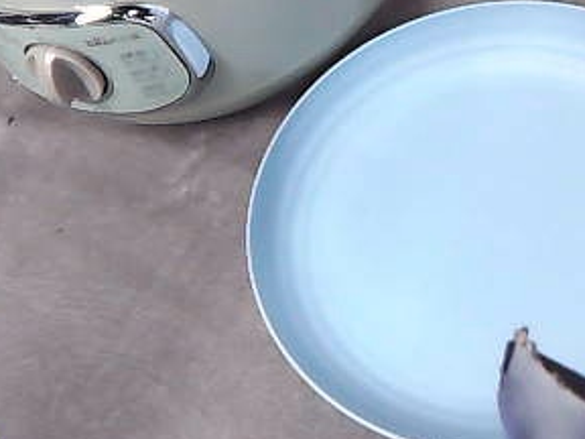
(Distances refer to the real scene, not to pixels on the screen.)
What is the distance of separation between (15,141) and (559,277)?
298 mm

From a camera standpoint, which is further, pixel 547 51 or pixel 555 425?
pixel 547 51

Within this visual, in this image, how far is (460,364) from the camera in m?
0.377

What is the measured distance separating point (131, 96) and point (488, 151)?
16.0 centimetres

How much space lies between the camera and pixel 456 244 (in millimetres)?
399

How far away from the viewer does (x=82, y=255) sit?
46.1 cm

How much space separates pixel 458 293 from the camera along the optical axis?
15.36 inches

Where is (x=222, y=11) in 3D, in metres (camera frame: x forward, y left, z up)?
(0.378, 0.029, 0.087)

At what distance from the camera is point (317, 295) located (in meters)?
0.404

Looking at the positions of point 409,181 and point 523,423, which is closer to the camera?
point 523,423

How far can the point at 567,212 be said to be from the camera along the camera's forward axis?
0.391 metres

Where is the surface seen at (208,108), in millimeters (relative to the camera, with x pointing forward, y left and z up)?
(432, 40, 53)

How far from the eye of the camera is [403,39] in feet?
1.404

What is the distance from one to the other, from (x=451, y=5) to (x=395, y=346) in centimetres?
17.4

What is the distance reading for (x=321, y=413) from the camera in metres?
0.391

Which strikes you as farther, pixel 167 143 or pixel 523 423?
pixel 167 143

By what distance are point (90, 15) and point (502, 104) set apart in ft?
0.609
